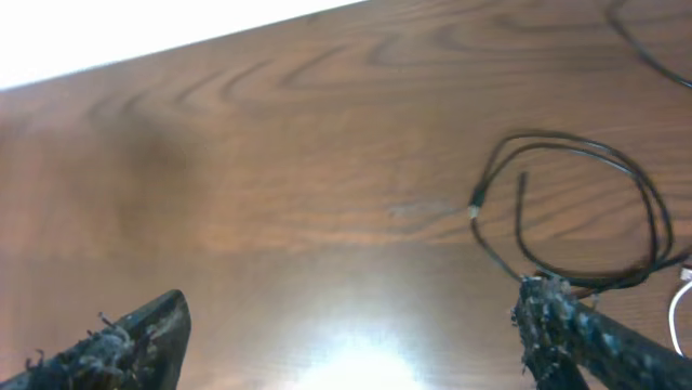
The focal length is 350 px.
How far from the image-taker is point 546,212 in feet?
1.33

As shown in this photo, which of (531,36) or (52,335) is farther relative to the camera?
(52,335)

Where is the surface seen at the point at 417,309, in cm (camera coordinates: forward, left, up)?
(43.3, -9.3, -14.3)

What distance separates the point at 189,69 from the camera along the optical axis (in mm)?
588

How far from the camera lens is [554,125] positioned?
415mm

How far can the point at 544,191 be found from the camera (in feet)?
1.34

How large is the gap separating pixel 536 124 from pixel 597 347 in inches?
16.37

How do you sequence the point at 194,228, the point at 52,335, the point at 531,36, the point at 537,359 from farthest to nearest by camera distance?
the point at 52,335
the point at 194,228
the point at 531,36
the point at 537,359

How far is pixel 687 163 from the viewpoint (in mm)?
372

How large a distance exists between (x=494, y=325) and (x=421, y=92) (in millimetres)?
303

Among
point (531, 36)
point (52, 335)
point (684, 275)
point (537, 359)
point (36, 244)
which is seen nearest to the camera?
point (537, 359)

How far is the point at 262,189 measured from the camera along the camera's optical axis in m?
0.52

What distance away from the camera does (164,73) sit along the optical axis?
60.4 cm

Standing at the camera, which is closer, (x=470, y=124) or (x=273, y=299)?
(x=470, y=124)

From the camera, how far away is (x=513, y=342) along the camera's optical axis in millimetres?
398

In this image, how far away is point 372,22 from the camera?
50.2 centimetres

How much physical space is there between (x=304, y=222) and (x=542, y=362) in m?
0.42

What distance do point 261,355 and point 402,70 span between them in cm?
43.8

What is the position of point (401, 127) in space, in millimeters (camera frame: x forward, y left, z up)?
(469, -79, 88)

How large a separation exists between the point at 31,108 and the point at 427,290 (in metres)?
0.82

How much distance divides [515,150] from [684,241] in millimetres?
190

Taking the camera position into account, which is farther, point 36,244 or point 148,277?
point 36,244

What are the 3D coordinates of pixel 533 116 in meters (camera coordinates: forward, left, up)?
(0.423, -0.232, 0.093)
